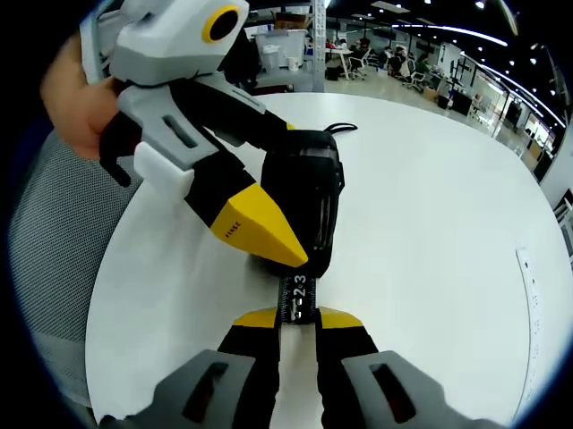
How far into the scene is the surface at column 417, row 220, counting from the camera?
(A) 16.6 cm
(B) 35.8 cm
(A) 16.6 cm
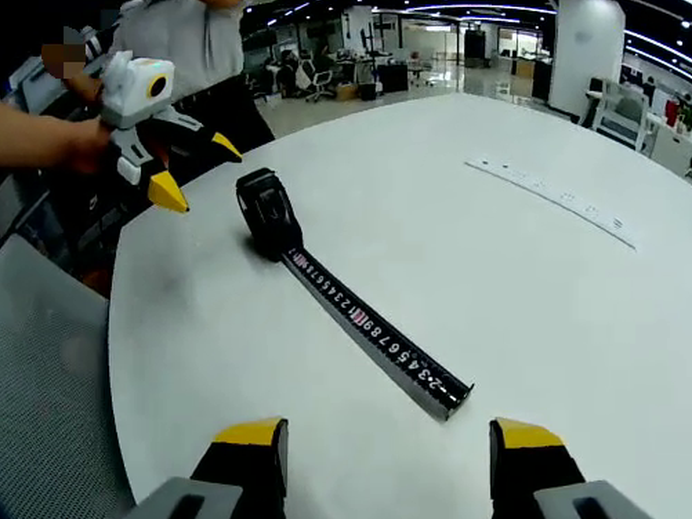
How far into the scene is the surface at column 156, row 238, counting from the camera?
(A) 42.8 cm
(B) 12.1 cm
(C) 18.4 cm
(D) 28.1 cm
(A) 42.8 cm
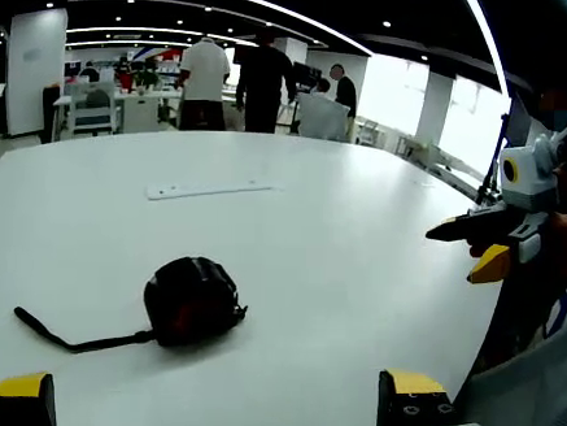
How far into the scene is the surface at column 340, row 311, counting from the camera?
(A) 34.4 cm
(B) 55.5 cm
(A) 34.4 cm
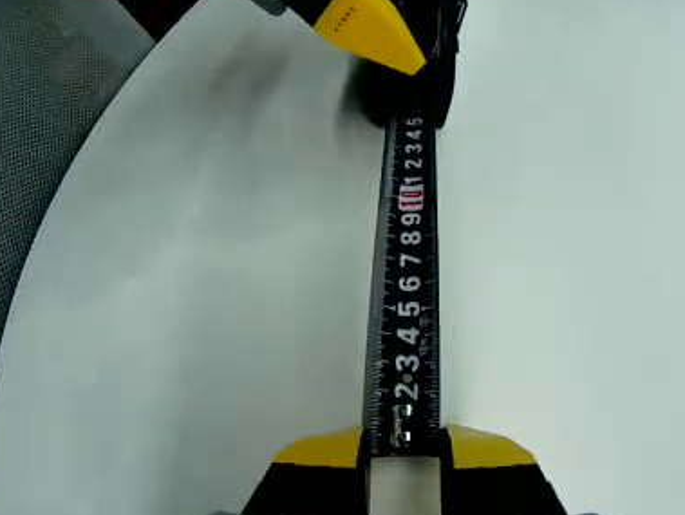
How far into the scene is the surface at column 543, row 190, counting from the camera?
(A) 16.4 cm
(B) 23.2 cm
(A) 16.4 cm
